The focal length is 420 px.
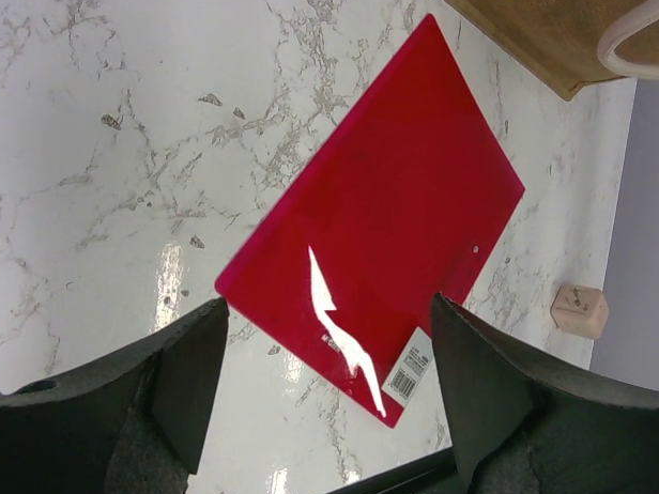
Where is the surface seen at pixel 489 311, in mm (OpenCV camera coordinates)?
(196, 79, 511)

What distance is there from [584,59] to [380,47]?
0.254 meters

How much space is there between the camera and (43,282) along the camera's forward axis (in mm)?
223

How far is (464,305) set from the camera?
47.5cm

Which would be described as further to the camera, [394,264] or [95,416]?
[394,264]

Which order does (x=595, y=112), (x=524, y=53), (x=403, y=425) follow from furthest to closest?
1. (x=595, y=112)
2. (x=524, y=53)
3. (x=403, y=425)

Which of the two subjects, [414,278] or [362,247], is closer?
[362,247]

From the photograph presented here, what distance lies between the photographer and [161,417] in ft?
0.300

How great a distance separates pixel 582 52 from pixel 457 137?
15.9 centimetres

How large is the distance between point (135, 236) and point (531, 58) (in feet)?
1.536

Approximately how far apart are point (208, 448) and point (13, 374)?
0.134m

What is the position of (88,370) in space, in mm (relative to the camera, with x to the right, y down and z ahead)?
(-48, 25, 83)

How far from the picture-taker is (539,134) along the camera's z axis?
0.535 metres

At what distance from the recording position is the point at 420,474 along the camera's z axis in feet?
1.540

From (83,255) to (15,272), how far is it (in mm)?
32

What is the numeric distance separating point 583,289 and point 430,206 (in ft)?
1.146

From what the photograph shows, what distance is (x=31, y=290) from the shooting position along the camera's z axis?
22.0 centimetres

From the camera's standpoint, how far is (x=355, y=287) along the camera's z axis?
361 mm

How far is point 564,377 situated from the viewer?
7.3cm

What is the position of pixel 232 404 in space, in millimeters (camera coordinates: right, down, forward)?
(-70, 115, 303)

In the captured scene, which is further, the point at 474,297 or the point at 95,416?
the point at 474,297

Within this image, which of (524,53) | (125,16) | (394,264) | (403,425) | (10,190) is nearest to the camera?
(10,190)

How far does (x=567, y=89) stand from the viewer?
55.3 cm
